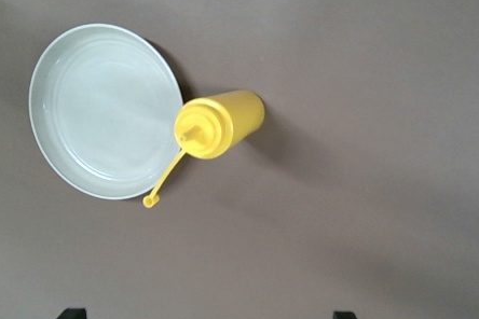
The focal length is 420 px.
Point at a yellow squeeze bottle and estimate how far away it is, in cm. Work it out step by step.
Position in the image: (213, 123)
Endpoints: (177, 118), (207, 158)
Span in pixels = sqrt((207 - 177)**2 + (158 - 118)**2) = 50 px
Physical span ~ 3.9 cm
Distance from the camera = focal length * physical span / span in pixels = 420 * 3.9 / 50 = 32.8 cm
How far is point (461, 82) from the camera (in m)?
0.395
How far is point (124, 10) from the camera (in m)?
0.464
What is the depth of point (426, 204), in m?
0.428
